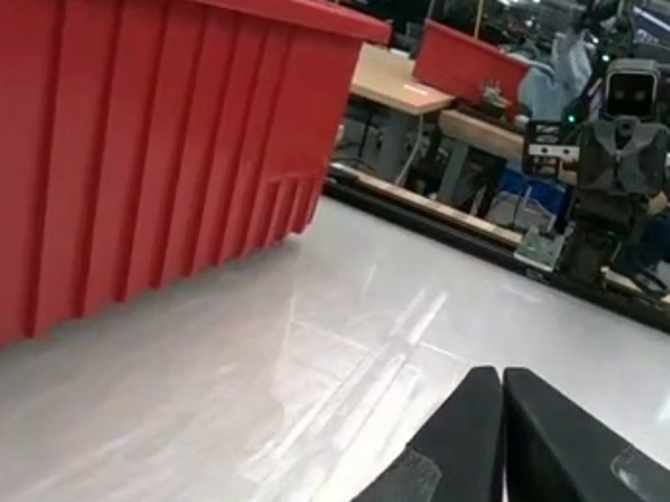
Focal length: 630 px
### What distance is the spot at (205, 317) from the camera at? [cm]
Depth: 47.7cm.

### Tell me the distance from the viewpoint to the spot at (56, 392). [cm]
36.8cm, roughly.

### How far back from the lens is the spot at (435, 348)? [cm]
Maybe 51.8cm.

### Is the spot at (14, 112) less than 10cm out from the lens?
Nope.

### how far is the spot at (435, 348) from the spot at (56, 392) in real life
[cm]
I'd say 27.9cm.

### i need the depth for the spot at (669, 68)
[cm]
It's about 61.1cm away.

